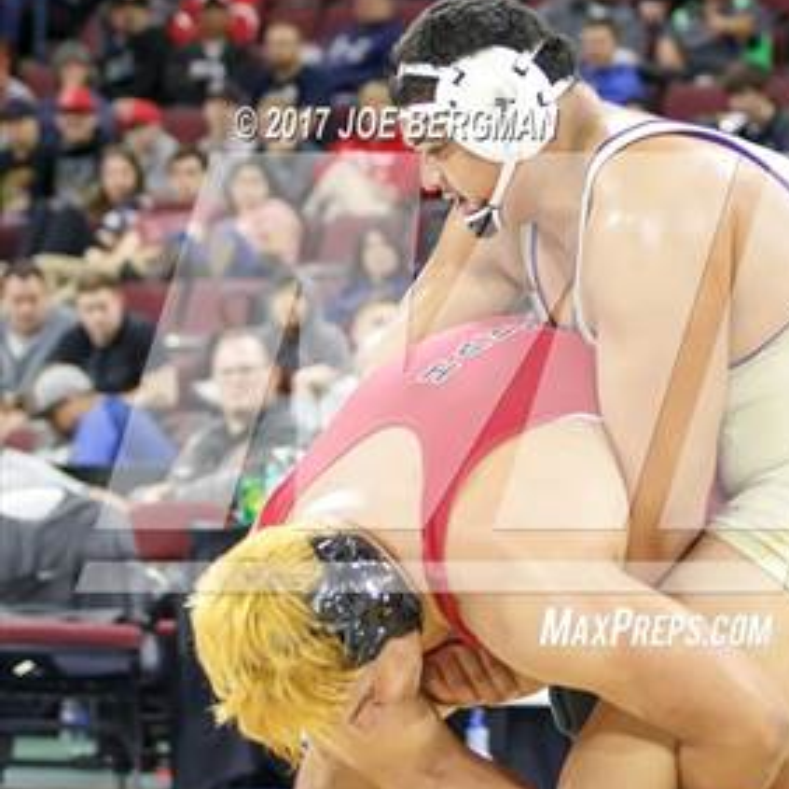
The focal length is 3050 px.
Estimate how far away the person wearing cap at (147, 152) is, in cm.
1206.2
